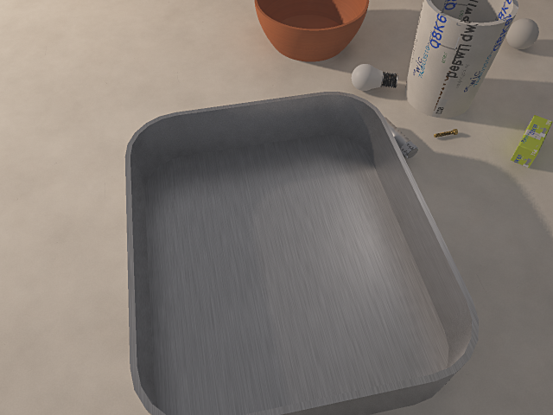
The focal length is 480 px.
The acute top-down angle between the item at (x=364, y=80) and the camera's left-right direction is 9 deg.
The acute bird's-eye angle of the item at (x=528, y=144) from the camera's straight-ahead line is 34 deg.
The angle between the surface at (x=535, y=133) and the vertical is 90 deg.
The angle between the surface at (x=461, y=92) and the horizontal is 86 deg.
